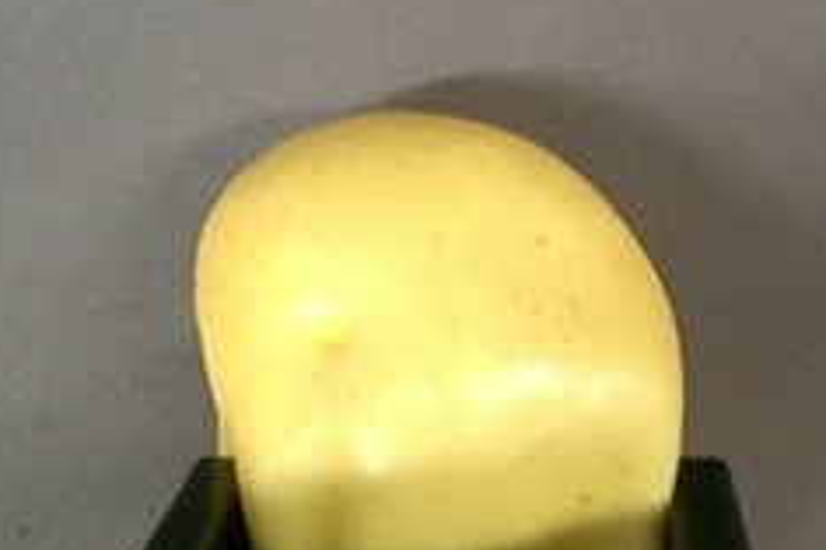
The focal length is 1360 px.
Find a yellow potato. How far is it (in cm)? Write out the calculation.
Position in the image: (439, 324)
Endpoints: (250, 518), (675, 474)
Span in pixels = √((675 − 250)² + (518 − 474)²) = 427 px
True span ≈ 4.6 cm
Distance = focal length × true span ÷ span in pixels = 1360 × 4.6 ÷ 427 = 14.7 cm
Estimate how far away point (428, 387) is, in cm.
14.0
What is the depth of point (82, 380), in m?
0.181
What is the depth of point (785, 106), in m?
0.175
